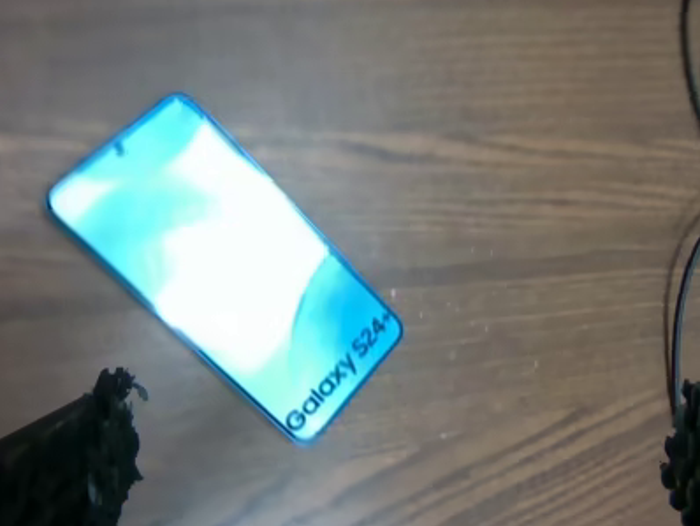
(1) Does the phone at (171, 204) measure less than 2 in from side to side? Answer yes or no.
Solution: no
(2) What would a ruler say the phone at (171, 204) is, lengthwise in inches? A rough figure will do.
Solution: Along its longest axis, the phone at (171, 204) measures 6 in.
